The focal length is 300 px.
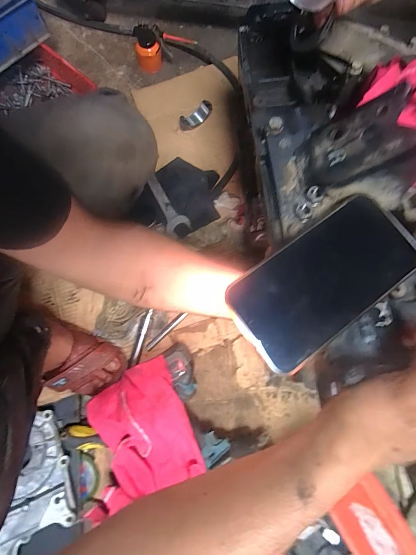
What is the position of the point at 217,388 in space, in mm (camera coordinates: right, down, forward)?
(18, 211, 704)

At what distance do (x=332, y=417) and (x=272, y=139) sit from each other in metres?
0.252

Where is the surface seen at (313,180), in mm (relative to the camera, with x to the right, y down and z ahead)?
(100, -98, 275)

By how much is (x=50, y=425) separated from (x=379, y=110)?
2.423 feet

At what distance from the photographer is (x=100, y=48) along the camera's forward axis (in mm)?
673

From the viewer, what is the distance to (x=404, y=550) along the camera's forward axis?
504 mm

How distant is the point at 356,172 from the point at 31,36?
2.374ft

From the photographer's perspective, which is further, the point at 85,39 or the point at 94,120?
the point at 85,39

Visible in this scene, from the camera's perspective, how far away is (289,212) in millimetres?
280

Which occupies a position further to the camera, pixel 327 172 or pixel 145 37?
pixel 145 37

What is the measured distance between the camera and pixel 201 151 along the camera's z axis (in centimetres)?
68.8

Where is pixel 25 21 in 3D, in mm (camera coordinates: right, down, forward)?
(-377, -531, 517)

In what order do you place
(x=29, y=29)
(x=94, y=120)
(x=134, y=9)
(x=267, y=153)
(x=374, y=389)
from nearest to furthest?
(x=374, y=389)
(x=94, y=120)
(x=267, y=153)
(x=29, y=29)
(x=134, y=9)

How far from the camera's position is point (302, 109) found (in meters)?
0.315

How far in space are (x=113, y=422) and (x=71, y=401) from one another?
0.389ft

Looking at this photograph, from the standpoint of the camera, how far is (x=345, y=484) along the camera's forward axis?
0.777 ft

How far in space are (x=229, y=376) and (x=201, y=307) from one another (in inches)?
14.47

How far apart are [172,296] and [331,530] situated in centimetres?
43.6

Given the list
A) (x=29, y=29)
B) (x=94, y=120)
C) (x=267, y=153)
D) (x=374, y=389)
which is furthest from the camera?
(x=29, y=29)

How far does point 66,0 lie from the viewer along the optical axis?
60.7cm

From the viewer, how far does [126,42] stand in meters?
0.680

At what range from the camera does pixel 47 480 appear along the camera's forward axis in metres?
0.648

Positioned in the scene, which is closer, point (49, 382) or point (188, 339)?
point (49, 382)
